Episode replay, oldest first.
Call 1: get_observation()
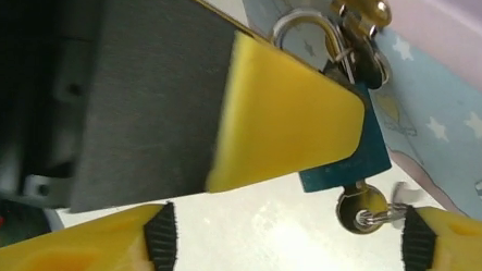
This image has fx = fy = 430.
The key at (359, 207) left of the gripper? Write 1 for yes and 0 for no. 0
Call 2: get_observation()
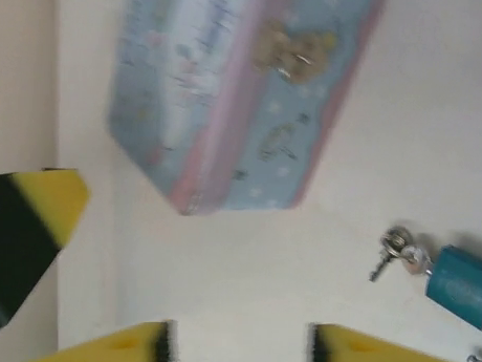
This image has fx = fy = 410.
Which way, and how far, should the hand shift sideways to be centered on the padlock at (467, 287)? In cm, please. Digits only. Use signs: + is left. -8.6
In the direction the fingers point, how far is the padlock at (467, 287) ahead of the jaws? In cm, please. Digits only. 5.5
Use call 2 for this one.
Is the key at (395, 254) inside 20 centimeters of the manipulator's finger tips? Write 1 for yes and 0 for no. 1
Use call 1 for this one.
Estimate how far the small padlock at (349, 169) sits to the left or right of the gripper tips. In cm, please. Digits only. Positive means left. -1.6
